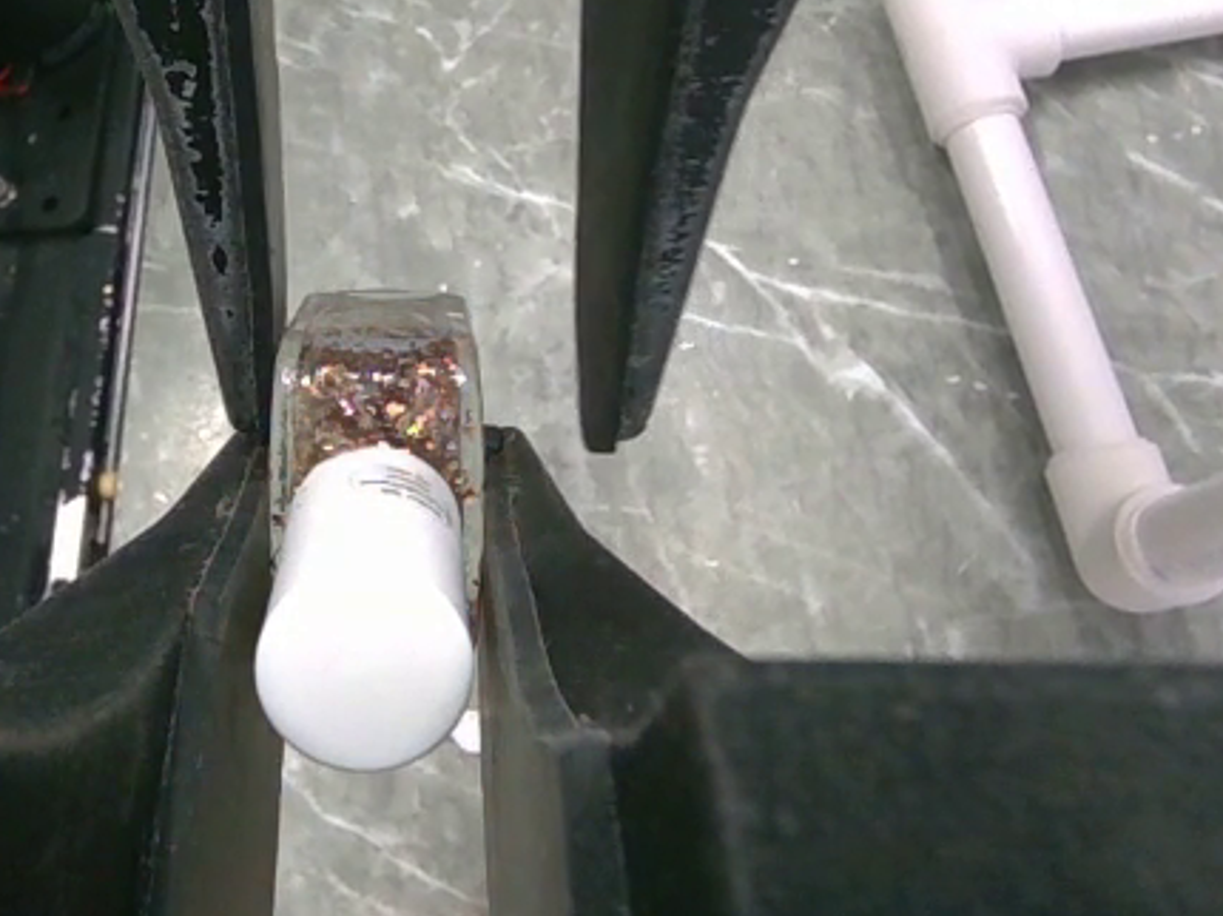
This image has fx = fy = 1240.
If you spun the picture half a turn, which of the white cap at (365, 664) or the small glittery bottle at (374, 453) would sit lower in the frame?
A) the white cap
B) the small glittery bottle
B)
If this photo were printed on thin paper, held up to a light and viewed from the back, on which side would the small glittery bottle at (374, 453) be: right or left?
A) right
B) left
A)
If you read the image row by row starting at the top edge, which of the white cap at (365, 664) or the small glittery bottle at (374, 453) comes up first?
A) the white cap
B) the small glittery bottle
B)
